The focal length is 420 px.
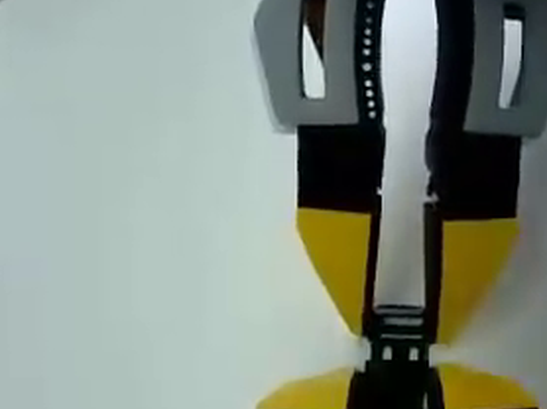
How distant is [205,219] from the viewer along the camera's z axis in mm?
187

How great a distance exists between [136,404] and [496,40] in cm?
16.6

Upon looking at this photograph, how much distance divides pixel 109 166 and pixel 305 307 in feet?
0.480

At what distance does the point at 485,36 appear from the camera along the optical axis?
3.30 inches

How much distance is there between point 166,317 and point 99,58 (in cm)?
27.0

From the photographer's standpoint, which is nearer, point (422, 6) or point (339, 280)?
point (339, 280)

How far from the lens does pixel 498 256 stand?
0.104 m

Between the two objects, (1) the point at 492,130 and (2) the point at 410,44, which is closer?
(1) the point at 492,130

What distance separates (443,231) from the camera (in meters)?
0.105

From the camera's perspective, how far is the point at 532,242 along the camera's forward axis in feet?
0.457

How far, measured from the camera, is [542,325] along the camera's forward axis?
119mm

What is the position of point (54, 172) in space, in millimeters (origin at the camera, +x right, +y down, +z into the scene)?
(-143, -17, 241)

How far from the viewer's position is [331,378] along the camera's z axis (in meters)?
0.099

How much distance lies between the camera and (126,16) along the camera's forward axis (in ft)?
1.278

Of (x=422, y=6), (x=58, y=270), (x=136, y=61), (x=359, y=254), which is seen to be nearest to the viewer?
(x=359, y=254)

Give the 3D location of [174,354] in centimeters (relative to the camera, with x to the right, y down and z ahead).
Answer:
(-4.0, 5.6, 14.9)

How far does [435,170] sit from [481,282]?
3.7 centimetres
